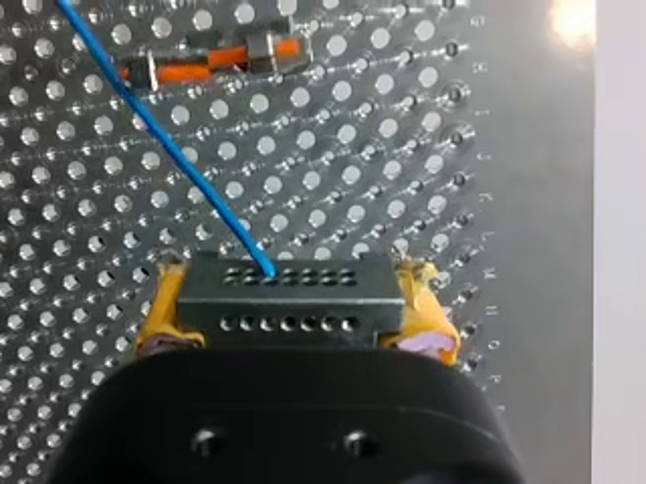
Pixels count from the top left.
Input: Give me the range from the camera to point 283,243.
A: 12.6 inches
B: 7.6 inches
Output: A
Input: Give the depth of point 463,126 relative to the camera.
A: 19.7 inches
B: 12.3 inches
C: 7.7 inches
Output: B
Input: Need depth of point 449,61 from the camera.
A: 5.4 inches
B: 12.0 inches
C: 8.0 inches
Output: B
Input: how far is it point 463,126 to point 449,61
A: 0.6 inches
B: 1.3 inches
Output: B
